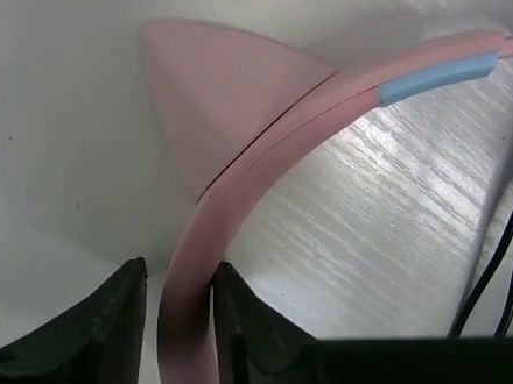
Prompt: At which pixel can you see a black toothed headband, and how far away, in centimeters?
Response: The camera can't see the black toothed headband from here.

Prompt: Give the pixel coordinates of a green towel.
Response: I don't see the green towel anywhere in the frame.

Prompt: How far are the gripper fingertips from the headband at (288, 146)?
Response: The fingertips are 6.4 cm from the headband at (288, 146).

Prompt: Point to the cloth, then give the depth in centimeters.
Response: This photo doesn't show any cloth.

